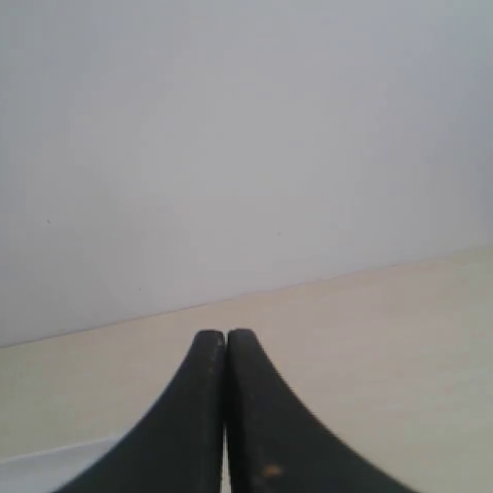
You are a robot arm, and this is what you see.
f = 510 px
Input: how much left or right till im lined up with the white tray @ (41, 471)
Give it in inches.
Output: 6.2 to the left
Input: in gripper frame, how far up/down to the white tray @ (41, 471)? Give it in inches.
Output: 11.4 down
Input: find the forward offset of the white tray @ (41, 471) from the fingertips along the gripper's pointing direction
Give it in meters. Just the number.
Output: 0.252
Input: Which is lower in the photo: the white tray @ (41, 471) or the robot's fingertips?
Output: the white tray @ (41, 471)
